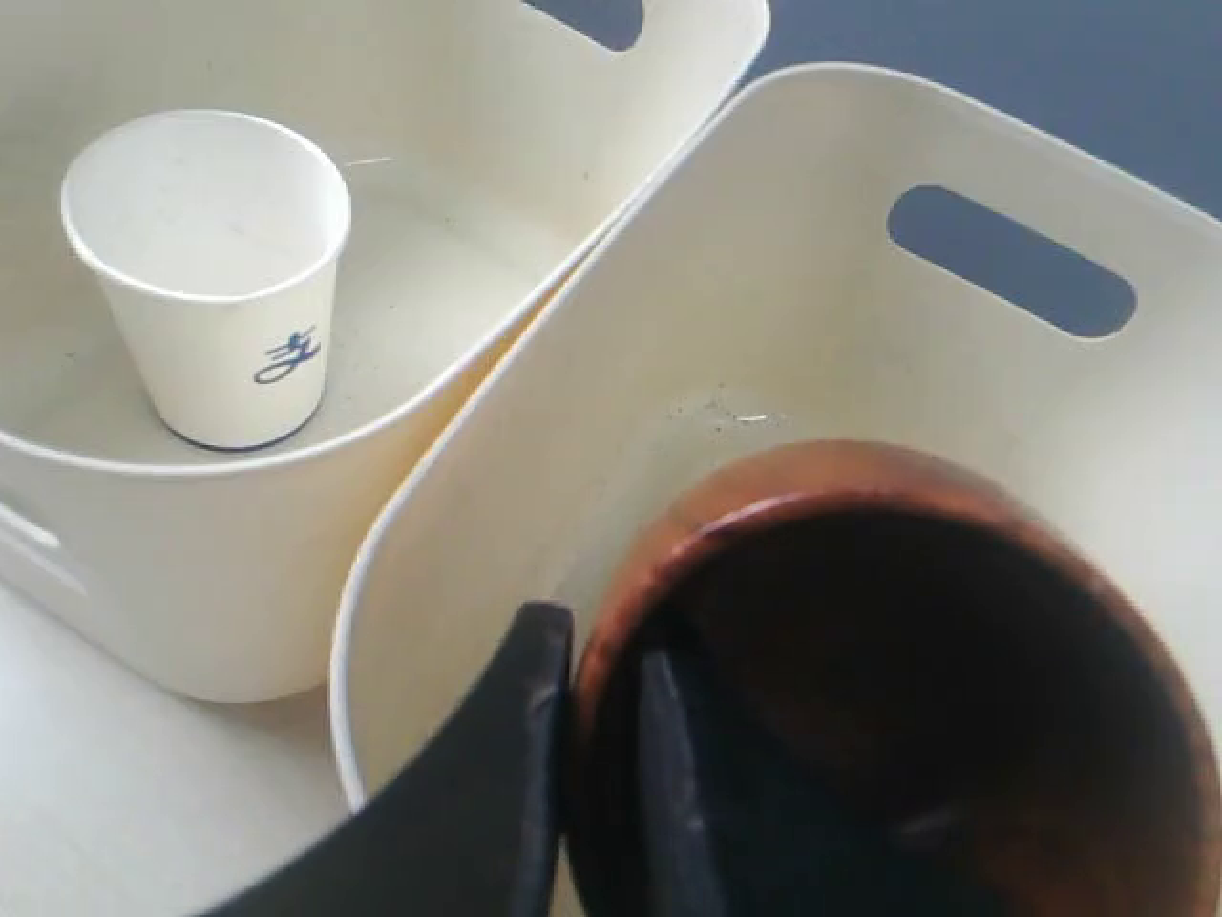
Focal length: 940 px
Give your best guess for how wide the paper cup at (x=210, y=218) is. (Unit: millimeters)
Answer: 70
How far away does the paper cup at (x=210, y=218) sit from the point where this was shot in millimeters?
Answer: 274
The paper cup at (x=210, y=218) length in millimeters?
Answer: 98
